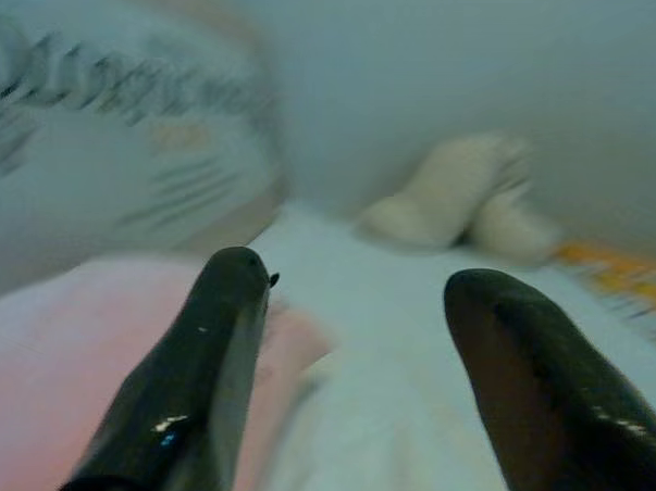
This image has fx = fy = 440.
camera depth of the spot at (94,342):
10.2 inches
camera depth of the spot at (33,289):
12.3 inches
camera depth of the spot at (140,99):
22.1 inches
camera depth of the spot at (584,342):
2.7 inches
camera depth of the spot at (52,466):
7.3 inches
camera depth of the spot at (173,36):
25.9 inches
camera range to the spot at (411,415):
17.9 inches
